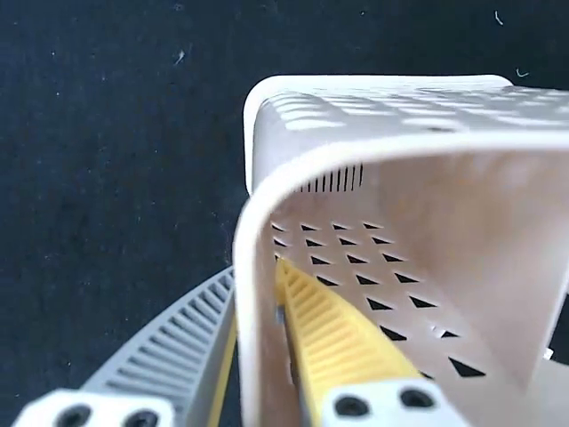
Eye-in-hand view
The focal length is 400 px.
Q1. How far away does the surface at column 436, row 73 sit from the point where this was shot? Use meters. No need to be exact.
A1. 0.23m

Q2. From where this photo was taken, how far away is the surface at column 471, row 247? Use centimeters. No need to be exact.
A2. 17cm

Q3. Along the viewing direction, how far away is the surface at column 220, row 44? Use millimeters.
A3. 227mm

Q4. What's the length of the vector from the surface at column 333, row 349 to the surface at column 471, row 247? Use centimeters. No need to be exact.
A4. 10cm

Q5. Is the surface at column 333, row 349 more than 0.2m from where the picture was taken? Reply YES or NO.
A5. NO

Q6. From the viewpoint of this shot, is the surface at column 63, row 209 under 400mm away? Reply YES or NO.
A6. YES

